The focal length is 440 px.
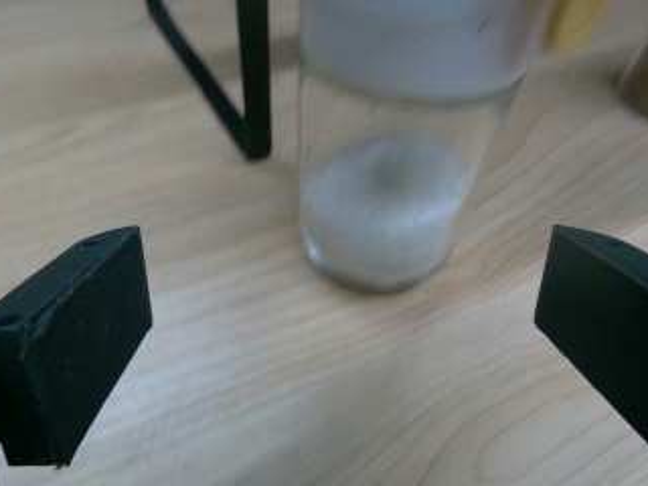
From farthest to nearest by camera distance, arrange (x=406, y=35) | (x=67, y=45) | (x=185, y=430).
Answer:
(x=67, y=45), (x=185, y=430), (x=406, y=35)

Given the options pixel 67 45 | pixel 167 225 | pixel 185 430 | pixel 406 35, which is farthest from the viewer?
pixel 67 45

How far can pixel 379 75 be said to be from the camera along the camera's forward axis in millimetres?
144

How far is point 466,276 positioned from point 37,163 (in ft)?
0.84

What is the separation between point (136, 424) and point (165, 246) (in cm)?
8.8

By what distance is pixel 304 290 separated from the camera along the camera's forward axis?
215 millimetres

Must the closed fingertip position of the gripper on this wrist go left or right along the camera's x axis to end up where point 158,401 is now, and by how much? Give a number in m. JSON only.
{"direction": "left", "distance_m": 0.074}

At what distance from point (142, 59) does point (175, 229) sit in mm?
188

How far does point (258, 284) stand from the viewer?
0.21m

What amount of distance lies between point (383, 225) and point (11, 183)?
0.706 feet

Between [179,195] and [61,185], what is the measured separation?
0.226 feet

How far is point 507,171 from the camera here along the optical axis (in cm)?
27.8

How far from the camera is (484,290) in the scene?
0.22m

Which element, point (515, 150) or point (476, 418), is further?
point (515, 150)

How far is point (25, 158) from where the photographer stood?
0.26m

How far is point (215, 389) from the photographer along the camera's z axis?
183mm

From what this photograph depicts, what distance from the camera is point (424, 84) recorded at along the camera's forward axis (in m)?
0.14

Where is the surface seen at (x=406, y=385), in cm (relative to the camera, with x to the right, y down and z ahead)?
(3.5, 6.2, 19.1)

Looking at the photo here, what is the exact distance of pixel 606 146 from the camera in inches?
12.00

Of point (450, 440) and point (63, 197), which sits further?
point (63, 197)

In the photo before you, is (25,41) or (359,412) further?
(25,41)

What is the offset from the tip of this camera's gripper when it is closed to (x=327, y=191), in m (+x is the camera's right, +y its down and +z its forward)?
(-0.005, -0.024, 0.074)

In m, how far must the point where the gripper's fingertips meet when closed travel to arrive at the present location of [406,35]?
0.07

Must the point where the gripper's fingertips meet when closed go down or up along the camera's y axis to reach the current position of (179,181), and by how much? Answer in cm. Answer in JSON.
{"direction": "up", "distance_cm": 3.8}

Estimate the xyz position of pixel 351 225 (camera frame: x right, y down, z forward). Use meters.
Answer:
(0.012, -0.007, 0.191)

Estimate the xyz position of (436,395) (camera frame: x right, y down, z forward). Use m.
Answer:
(0.048, 0.065, 0.189)

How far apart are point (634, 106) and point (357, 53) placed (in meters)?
0.30
